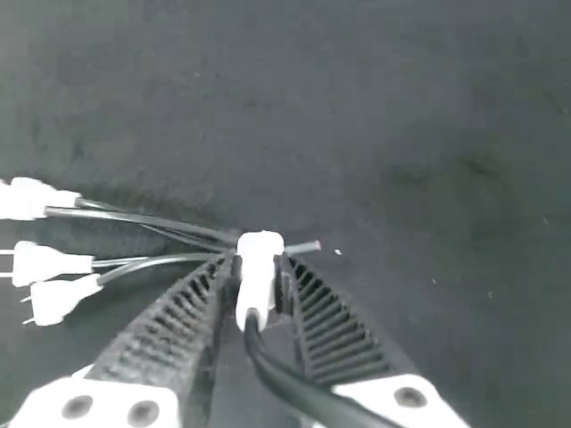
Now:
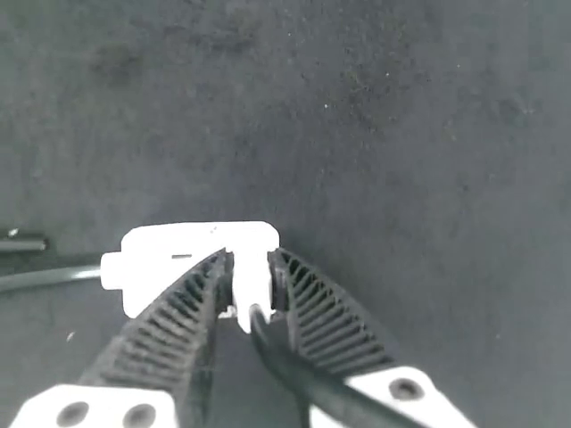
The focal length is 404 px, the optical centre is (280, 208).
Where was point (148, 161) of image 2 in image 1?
[418, 225]
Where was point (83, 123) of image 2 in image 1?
[386, 195]
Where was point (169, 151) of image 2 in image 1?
[432, 221]
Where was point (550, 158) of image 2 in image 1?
out of view
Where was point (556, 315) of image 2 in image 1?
out of view
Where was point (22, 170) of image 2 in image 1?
[348, 215]
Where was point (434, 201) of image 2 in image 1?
out of view
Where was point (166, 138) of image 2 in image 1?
[432, 213]
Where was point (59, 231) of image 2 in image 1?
[360, 254]
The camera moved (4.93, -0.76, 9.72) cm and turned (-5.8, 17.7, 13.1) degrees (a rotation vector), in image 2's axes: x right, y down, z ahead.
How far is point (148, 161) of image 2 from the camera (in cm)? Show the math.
Same point in image 1: (418, 225)
Lens distortion: small
Corrected for the turn = (418, 225) rotated by (5.8, -17.7, -13.1) degrees = (285, 168)
Disparity in x = 285 - 148 = 137 px
Pixels from centre = 285 - 280 = 5 px
Depth = (focal length * move right - pixels from centre * move ahead) / disparity = (404 * 4.93 - 5 * 9.72) / 137 = (1991.72 - 48.6) / 137 = 1943.12 / 137 = 14.2 cm
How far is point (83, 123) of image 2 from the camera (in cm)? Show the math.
Same point in image 1: (386, 195)
Lens distortion: small
Corrected for the turn = (386, 195) rotated by (5.8, -17.7, -13.1) degrees = (250, 146)
Disparity in x = 250 - 83 = 167 px
Pixels from centre = 250 - 280 = -30 px
Depth = (focal length * move right - pixels from centre * move ahead) / disparity = (404 * 4.93 - (-30) * 9.72) / 167 = (1991.72 - (-291.6)) / 167 = 2283.32 / 167 = 13.7 cm
